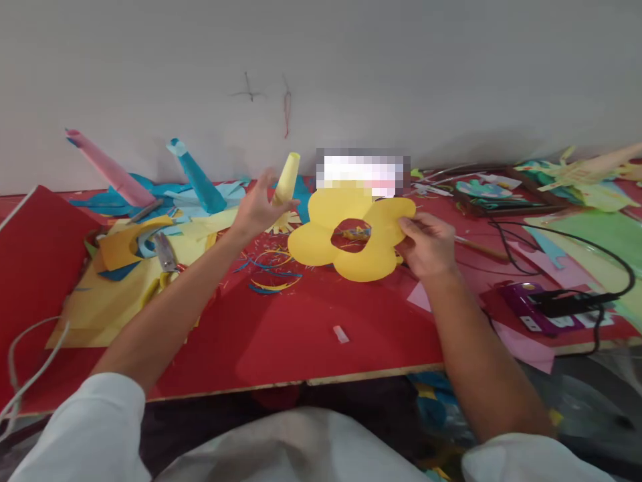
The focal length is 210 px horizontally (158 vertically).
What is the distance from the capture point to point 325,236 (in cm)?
33.9

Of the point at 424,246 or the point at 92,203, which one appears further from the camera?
the point at 92,203

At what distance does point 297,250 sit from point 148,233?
0.328m

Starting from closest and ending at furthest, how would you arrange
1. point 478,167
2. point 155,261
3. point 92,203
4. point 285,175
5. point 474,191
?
point 285,175 < point 155,261 < point 92,203 < point 474,191 < point 478,167

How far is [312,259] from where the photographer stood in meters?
0.356

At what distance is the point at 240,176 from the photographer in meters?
0.523

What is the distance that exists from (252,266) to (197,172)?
0.257 m

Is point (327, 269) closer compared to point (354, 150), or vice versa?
point (327, 269)

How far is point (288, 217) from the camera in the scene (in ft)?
1.543

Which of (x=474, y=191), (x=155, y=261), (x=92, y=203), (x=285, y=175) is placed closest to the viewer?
(x=285, y=175)

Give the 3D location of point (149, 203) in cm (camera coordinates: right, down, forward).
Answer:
(-40.4, -11.9, 43.6)

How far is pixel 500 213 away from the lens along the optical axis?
60.0cm

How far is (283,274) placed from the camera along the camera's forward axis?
387mm

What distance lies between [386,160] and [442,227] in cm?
30.2

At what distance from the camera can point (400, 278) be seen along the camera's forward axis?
1.406ft

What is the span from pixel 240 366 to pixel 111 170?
1.630 feet

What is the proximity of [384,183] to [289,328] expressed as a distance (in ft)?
1.549

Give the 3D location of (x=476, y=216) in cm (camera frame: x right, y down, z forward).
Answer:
(36.1, -7.7, 58.7)

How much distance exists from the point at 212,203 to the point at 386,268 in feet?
1.274

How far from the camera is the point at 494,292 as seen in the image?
442 millimetres

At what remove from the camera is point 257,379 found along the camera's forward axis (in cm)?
28.3

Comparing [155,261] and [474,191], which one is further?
[474,191]

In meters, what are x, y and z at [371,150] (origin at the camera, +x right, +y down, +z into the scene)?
(0.115, -0.286, 0.542)
